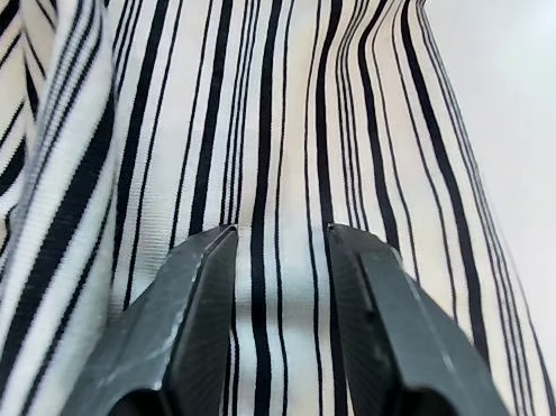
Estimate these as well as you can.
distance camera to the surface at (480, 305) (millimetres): 101
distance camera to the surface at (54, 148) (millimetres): 76
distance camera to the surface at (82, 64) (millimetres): 84
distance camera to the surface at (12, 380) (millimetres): 68
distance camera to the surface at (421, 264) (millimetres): 107
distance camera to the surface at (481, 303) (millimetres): 101
